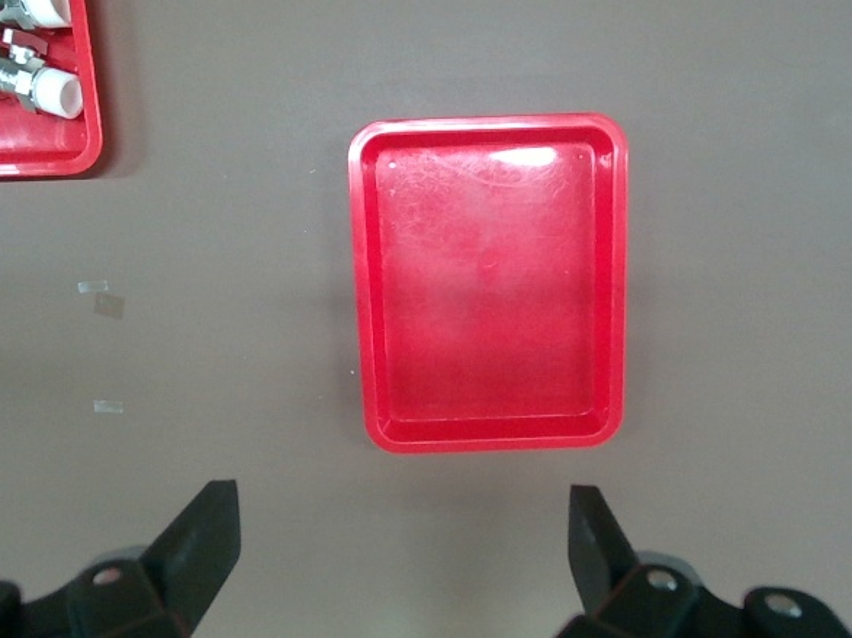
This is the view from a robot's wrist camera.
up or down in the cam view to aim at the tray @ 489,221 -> up
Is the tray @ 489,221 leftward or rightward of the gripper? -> right
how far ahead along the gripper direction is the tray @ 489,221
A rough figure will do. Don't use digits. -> forty-two centimetres
